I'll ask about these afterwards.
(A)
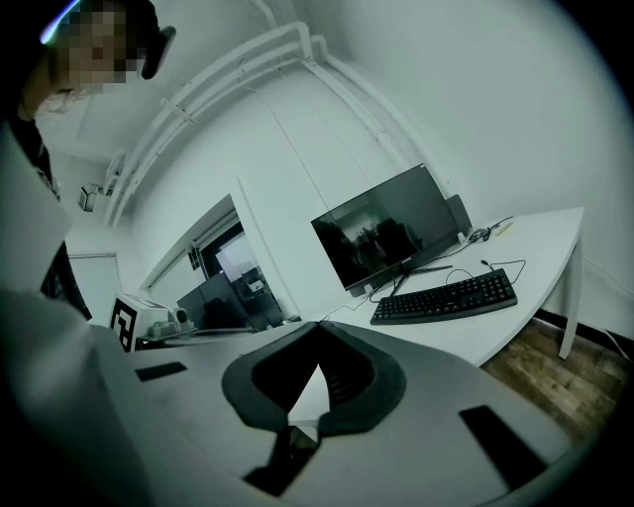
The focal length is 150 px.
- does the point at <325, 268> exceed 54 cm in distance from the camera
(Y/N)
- Y.
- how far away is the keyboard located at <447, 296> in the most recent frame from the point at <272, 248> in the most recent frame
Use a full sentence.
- Measured in 3D, the distance from the point at <272, 248> in the most recent frame to the keyboard located at <447, 296> in the most recent frame is 93.6 cm.
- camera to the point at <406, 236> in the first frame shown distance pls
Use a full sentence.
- The point at <406, 236> in the first frame shown lies at roughly 61.9 cm from the camera.
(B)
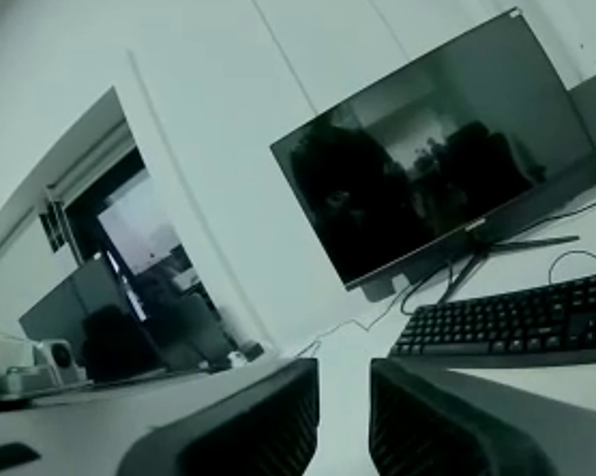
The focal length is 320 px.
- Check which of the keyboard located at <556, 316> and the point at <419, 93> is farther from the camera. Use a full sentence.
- Out of the keyboard located at <556, 316> and the point at <419, 93>, the one further from the camera is the point at <419, 93>.
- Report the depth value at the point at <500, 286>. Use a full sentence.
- The point at <500, 286> appears at a camera distance of 54.0 cm.
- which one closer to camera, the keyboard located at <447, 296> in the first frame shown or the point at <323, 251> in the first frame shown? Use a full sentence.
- Between the keyboard located at <447, 296> in the first frame shown and the point at <323, 251> in the first frame shown, the one more in the foreground is the keyboard located at <447, 296> in the first frame shown.
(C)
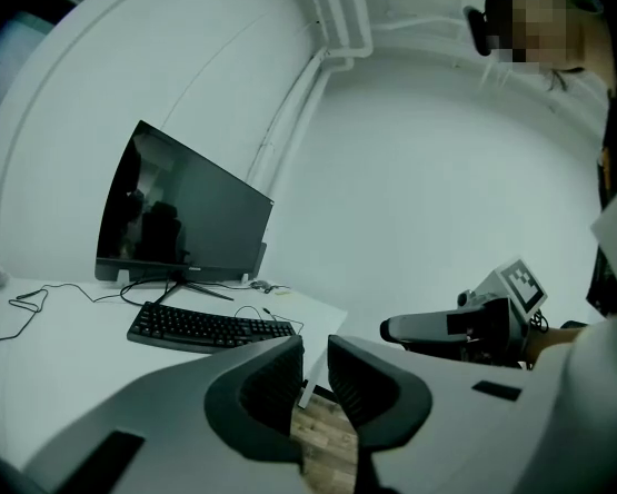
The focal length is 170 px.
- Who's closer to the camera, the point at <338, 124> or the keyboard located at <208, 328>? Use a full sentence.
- In the comparison between the point at <338, 124> and the keyboard located at <208, 328>, the closer to the camera is the keyboard located at <208, 328>.
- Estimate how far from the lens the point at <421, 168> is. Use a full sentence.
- The camera sees the point at <421, 168> at a depth of 96.1 cm.
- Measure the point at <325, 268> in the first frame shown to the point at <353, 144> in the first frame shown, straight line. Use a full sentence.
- Taking depth into account, the point at <325, 268> in the first frame shown and the point at <353, 144> in the first frame shown are 86.0 cm apart.
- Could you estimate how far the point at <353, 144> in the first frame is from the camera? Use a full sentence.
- In camera coordinates, the point at <353, 144> in the first frame has a depth of 89.0 cm.
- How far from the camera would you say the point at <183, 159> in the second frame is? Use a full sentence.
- The point at <183, 159> in the second frame is at a depth of 102.6 cm.
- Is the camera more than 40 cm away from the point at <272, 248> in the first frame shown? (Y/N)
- Y.
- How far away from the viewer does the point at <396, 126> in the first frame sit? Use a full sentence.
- The point at <396, 126> in the first frame is at a depth of 81.0 cm.
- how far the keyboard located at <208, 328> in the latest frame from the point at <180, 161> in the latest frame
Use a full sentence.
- The direct distance between the keyboard located at <208, 328> in the latest frame and the point at <180, 161> in the latest frame works out to 47.3 cm.
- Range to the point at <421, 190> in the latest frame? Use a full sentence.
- From where the picture was taken, the point at <421, 190> in the latest frame is about 95.2 cm away.
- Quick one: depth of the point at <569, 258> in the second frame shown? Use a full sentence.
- The point at <569, 258> in the second frame shown is at a depth of 46.2 cm.
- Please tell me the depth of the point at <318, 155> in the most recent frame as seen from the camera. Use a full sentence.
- The camera is separated from the point at <318, 155> in the most recent frame by 121.8 cm.
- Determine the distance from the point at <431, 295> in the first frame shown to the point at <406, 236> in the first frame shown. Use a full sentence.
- The 3D distance between the point at <431, 295> in the first frame shown and the point at <406, 236> in the first frame shown comes to 30.3 cm.
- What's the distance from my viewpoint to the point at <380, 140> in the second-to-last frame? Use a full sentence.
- Relative to the camera, the point at <380, 140> in the second-to-last frame sits at a depth of 63.6 cm.
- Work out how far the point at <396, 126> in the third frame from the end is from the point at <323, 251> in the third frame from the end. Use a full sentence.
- A straight line from the point at <396, 126> in the third frame from the end to the point at <323, 251> in the third frame from the end would be 102.3 cm long.
